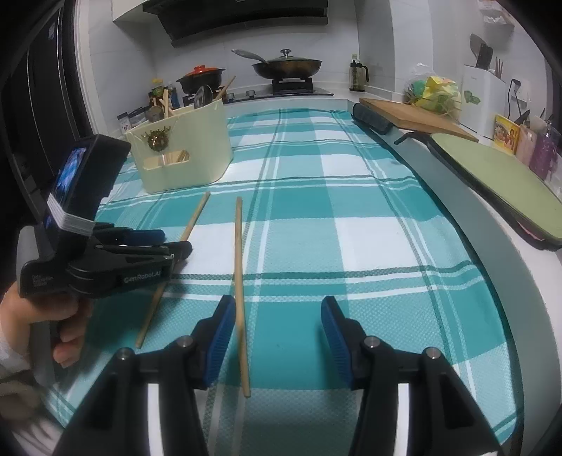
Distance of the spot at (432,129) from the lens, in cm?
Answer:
about 28.5 cm
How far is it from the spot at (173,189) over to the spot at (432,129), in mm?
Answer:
about 486 mm
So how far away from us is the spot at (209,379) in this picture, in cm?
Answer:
about 6.8 cm
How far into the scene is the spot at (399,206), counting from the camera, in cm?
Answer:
about 24.0 cm
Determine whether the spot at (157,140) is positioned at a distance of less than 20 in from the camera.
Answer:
yes
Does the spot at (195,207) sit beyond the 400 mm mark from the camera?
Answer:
no
